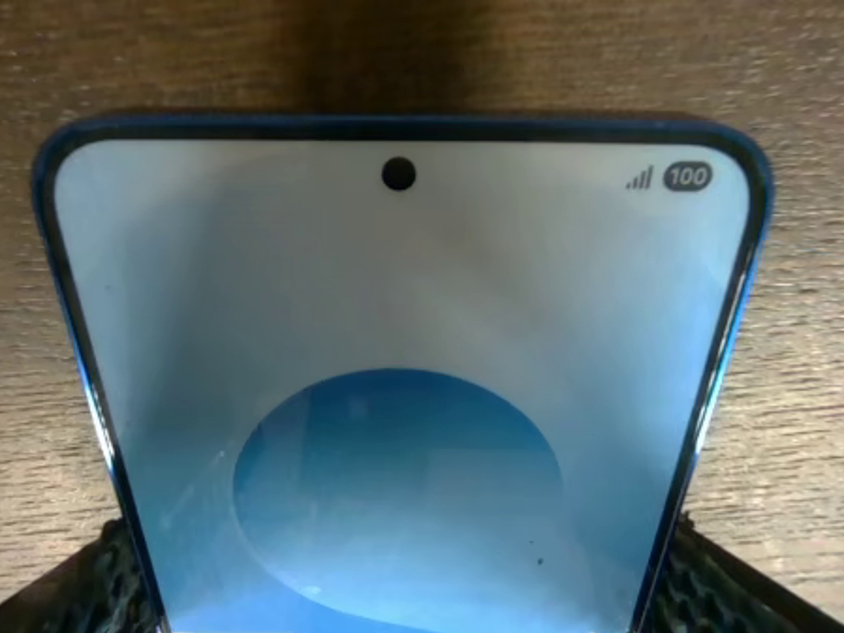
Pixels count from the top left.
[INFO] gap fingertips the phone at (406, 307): 4.8cm
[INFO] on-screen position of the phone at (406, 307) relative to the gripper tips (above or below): above
